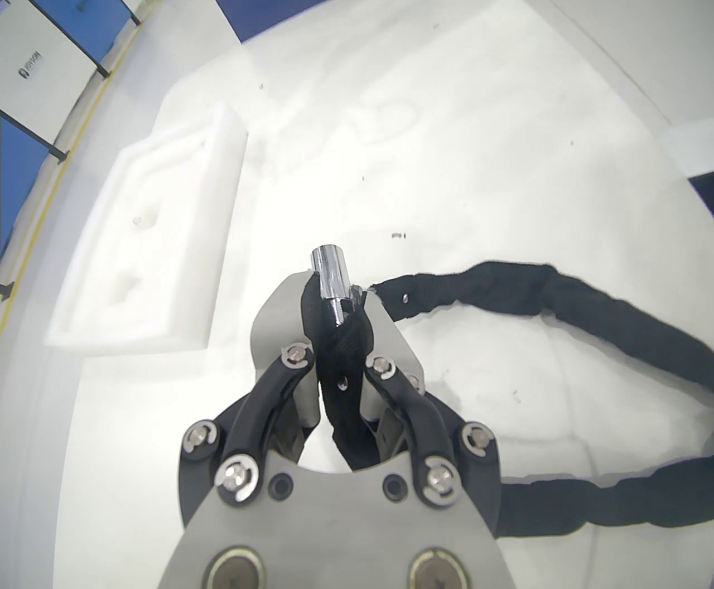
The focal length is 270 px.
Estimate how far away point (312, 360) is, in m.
0.084
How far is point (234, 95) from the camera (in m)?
0.411
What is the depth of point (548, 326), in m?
0.163
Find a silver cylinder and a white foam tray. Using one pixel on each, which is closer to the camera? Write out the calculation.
Silver cylinder: at (328, 258), depth ~ 13.0 cm
White foam tray: at (140, 287), depth ~ 26.5 cm
Compare the depths: 13.0 < 26.5
Closer: silver cylinder
